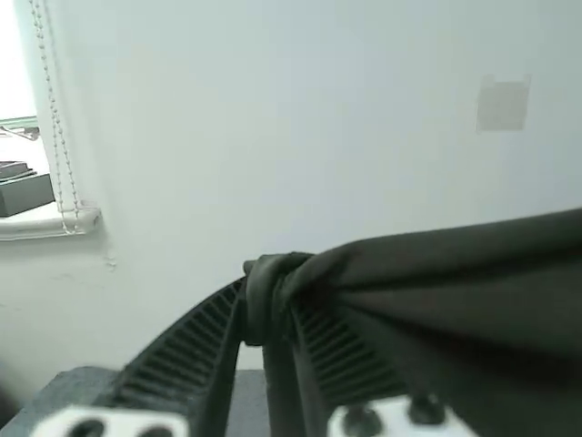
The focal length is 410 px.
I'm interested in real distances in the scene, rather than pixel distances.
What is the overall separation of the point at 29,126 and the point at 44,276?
209 millimetres

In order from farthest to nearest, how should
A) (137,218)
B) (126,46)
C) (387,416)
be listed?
(137,218), (126,46), (387,416)

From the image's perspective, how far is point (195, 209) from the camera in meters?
0.535

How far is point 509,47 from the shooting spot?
0.485 metres

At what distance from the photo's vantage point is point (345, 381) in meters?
0.088

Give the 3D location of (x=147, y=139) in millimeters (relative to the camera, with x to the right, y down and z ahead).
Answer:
(-176, -100, 510)

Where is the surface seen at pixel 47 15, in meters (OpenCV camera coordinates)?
(-0.277, -0.233, 0.469)

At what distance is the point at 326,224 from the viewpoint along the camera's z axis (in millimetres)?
540

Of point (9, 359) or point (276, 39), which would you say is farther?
point (9, 359)

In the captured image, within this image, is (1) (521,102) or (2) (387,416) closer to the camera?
(2) (387,416)

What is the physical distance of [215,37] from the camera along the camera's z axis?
0.478 metres

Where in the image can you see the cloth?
(455, 291)

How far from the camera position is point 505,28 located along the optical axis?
0.480m

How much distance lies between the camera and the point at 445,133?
0.509 metres

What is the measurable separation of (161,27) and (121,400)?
0.485 m

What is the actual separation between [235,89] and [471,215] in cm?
34.1

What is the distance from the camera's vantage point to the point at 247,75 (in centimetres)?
48.9

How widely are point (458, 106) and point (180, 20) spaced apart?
34.4 cm
